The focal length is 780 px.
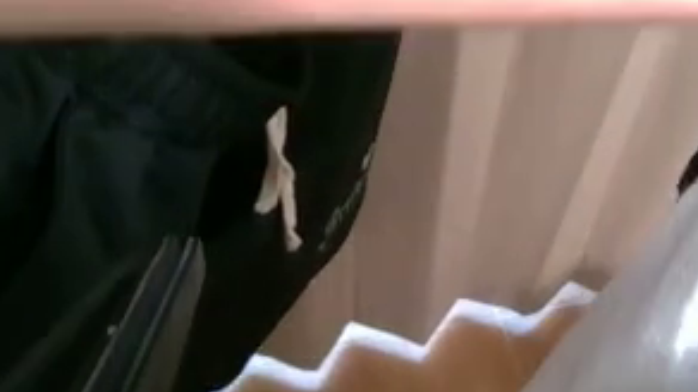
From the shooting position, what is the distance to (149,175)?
0.274m

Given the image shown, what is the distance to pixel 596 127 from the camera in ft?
3.156

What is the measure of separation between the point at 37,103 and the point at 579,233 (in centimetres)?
99.6

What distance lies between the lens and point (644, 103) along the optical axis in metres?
0.953

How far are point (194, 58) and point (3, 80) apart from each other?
55 mm

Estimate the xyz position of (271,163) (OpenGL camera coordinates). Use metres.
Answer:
(-0.039, 0.015, -0.403)

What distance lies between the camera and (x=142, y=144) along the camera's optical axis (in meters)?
0.267

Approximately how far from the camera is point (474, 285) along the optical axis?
3.838 ft

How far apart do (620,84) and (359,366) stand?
1.977 feet

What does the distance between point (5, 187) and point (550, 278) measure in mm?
1067

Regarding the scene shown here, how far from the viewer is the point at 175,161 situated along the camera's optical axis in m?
0.282

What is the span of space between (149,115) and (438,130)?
2.186 ft

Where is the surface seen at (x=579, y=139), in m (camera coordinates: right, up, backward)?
(0.293, 0.071, -0.974)

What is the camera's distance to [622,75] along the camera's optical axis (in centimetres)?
90.3

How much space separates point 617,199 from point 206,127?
92.3 cm

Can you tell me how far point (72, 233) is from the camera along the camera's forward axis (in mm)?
239

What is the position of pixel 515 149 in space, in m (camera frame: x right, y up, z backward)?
(0.207, 0.057, -0.959)

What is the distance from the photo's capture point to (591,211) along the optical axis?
109.7 cm
